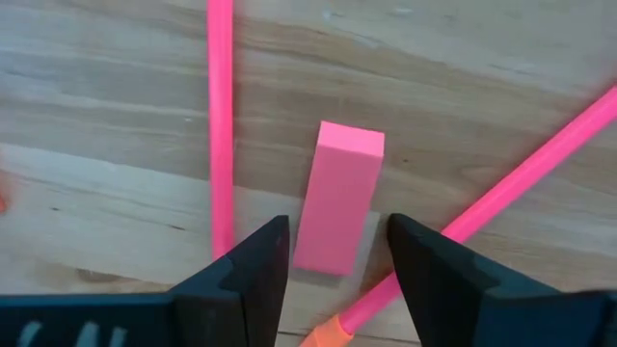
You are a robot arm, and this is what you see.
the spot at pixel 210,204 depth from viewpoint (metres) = 0.11
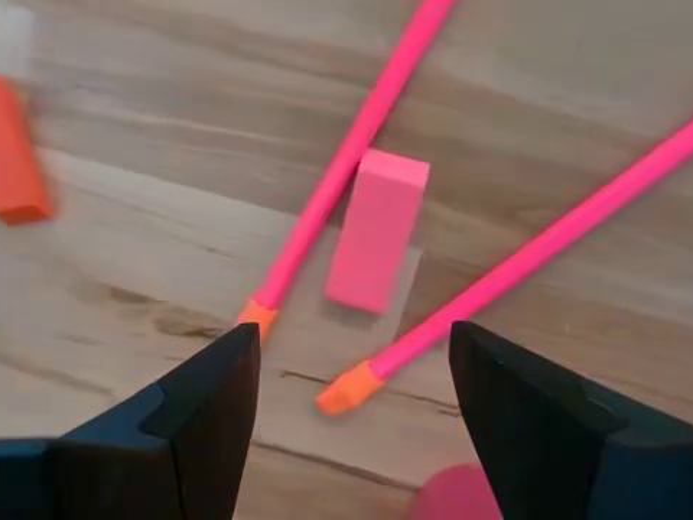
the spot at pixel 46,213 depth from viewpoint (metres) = 0.16
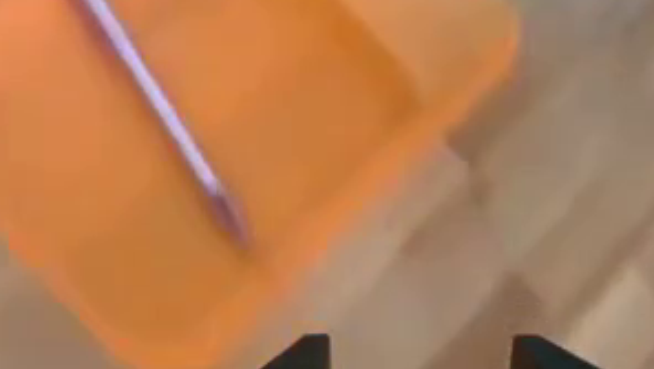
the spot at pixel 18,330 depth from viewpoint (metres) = 0.26
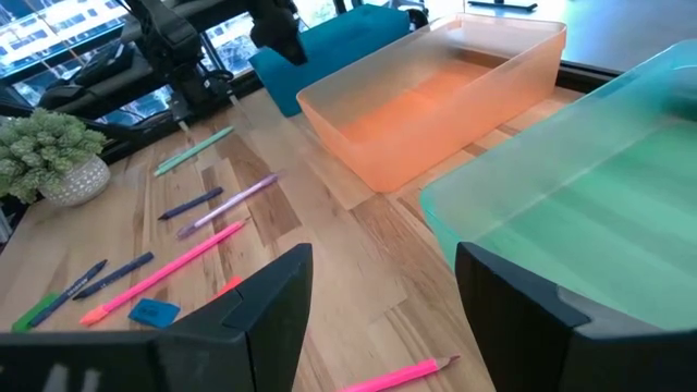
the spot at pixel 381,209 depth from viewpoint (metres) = 0.34
